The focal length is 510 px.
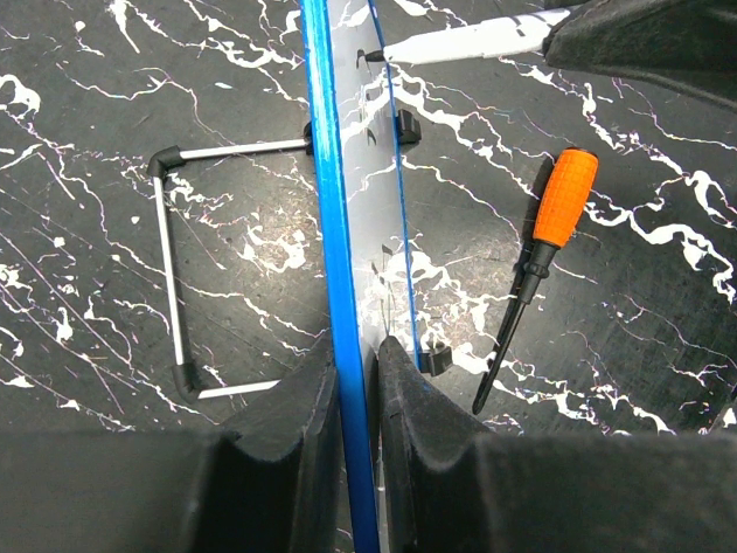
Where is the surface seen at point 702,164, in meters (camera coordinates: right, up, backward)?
(0.237, 0.079, -0.354)

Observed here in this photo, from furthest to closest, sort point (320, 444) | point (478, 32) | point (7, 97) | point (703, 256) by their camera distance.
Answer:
point (703, 256), point (7, 97), point (478, 32), point (320, 444)

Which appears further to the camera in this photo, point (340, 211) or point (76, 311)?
point (76, 311)

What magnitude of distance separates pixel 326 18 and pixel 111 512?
10.5 cm

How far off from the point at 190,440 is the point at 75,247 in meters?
0.330

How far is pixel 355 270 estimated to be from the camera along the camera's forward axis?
0.380 feet

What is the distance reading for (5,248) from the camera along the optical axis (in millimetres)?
311

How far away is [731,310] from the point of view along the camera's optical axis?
35.7 centimetres

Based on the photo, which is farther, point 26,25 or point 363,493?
point 26,25

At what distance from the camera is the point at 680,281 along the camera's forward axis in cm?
35.3

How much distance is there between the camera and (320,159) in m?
0.108

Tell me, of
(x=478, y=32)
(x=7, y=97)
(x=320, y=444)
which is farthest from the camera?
(x=7, y=97)

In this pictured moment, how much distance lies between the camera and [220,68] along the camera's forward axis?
0.323m

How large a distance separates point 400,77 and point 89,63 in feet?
0.647

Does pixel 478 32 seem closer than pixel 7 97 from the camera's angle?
Yes

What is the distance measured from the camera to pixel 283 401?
9.1 centimetres

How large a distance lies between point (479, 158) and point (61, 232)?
27.3 cm

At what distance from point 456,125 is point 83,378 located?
29.1cm

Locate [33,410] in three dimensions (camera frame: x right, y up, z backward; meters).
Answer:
(-0.210, -0.084, -0.313)

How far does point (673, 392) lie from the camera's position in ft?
1.160

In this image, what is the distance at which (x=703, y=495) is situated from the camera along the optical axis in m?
0.031

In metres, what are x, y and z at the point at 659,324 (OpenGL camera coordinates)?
(0.205, -0.034, -0.352)

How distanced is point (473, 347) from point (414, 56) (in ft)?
0.746
